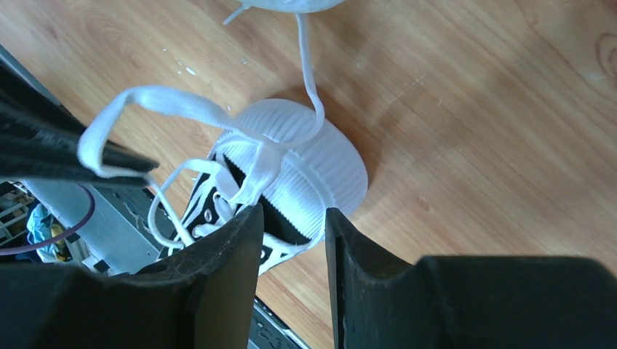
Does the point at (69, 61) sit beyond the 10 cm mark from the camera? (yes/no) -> Yes.
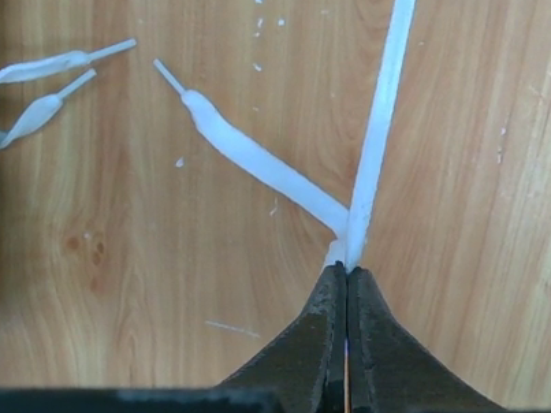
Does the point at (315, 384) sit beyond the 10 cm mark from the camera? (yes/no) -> No.
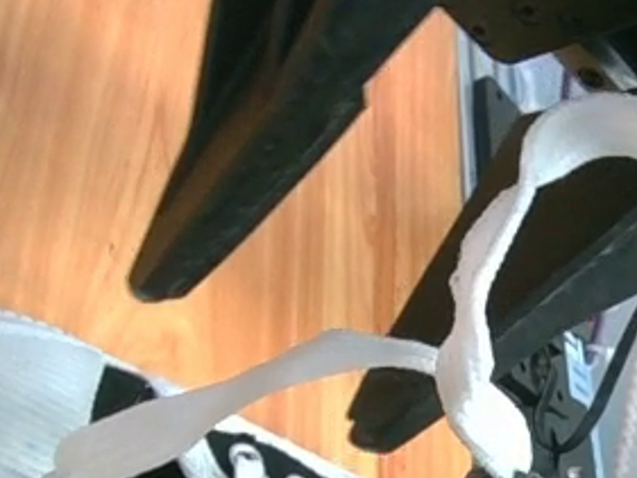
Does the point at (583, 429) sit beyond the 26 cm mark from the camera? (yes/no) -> Yes.
